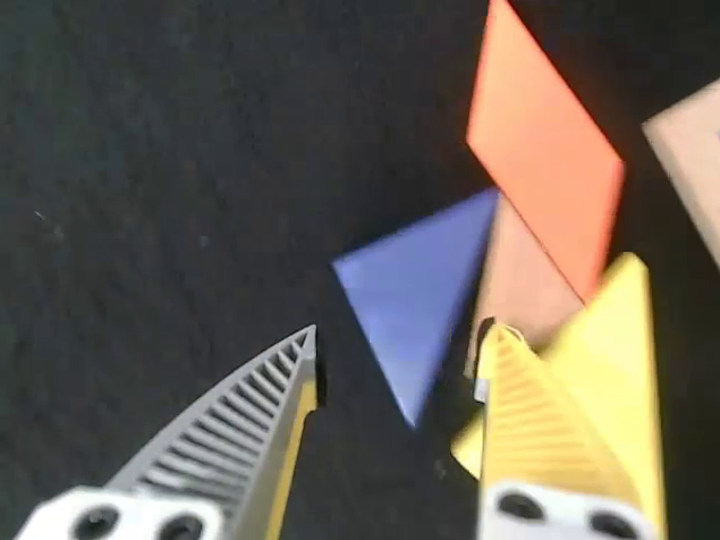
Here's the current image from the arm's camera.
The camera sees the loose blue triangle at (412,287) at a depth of 13 cm.
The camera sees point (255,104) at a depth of 14 cm.
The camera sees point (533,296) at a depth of 13 cm.
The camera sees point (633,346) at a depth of 13 cm.
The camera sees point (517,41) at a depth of 12 cm.
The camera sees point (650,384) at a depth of 13 cm.
